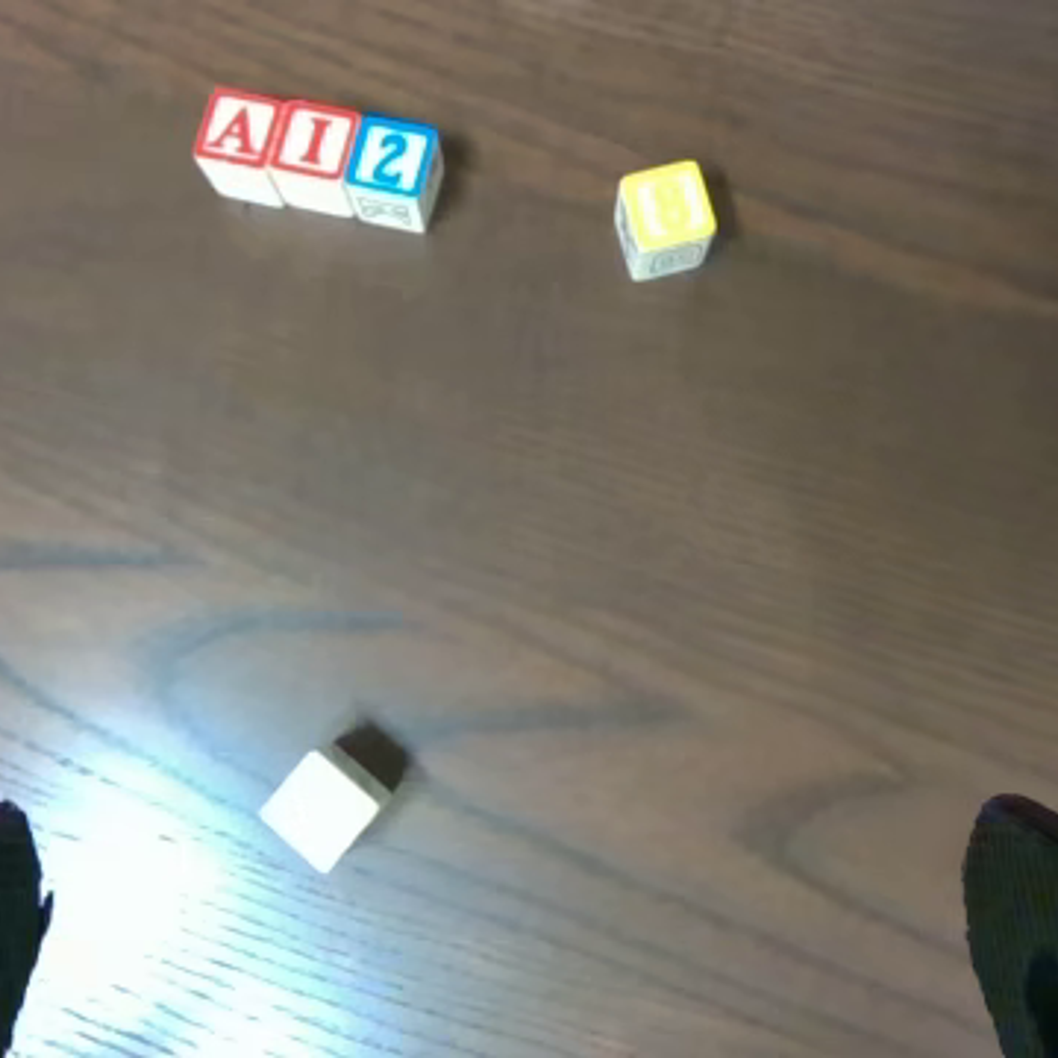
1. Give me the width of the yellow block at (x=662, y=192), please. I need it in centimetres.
2.9 cm
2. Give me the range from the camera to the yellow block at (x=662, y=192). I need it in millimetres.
351 mm
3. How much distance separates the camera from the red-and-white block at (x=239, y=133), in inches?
14.3 in
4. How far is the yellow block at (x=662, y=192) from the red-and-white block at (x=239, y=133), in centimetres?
16.2 cm
